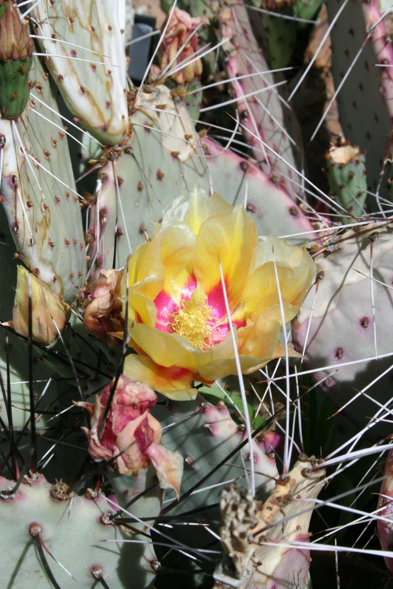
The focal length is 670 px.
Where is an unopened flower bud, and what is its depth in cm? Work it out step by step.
Position in the image: (39, 309)
Edges: (17, 266), (53, 340)
Size in the image = √((53 − 17)² + (340 − 266)²) = 82 px
Real size ≈ 3.2 cm
Distance = focal length × real size / size in the image = 670 × 3.2 / 82 = 26.1 cm
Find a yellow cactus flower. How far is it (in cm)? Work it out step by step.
Position in the image: (198, 297)
Edges: (151, 386), (253, 221)
Size in the image = √((253 − 151)² + (386 − 221)²) = 194 px
Real size ≈ 7.3 cm
Distance = focal length × real size / size in the image = 670 × 7.3 / 194 = 25.2 cm
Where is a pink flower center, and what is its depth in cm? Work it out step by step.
Position in the image: (194, 315)
Edges: (154, 303), (241, 325)
Size in the image = √((241 − 154)² + (325 − 303)²) = 90 px
Real size ≈ 3.7 cm
Distance = focal length × real size / size in the image = 670 × 3.7 / 90 = 27.5 cm
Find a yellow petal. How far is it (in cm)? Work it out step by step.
Position in the image: (228, 251)
Edges: (230, 307), (239, 205)
Size in the image = √((239 − 230)² + (307 − 205)²) = 102 px
Real size ≈ 4.0 cm
Distance = focal length × real size / size in the image = 670 × 4.0 / 102 = 26.3 cm
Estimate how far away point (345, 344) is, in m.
0.31
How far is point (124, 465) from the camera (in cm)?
22.2
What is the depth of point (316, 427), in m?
0.36
